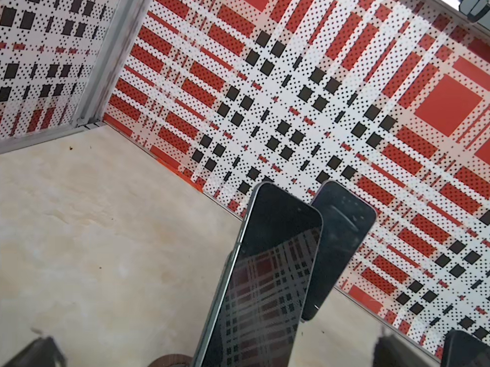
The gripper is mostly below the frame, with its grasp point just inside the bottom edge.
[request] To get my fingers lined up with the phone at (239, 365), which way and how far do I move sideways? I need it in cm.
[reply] right 1.9 centimeters
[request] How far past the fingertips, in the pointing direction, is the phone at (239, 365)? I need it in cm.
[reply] about 9.2 centimeters
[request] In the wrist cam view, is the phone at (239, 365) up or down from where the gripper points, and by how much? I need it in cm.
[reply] down 13.6 centimeters
